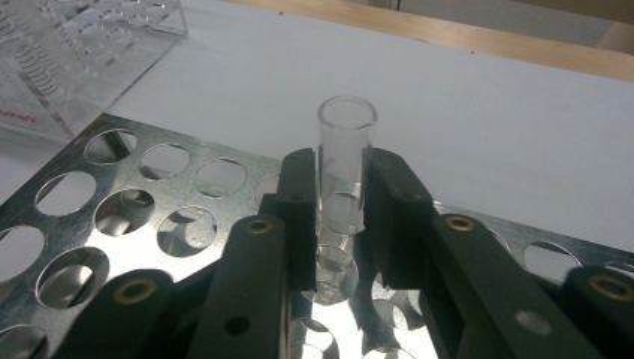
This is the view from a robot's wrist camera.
[INFO] farther one between the metal rack at column 112, row 202 and the point at column 344, row 268: the metal rack at column 112, row 202
[INFO] farther one between the point at column 175, row 223 and the point at column 452, row 138: the point at column 452, row 138
[INFO] farther one between the point at column 142, row 148 and the point at column 20, row 162: the point at column 20, row 162
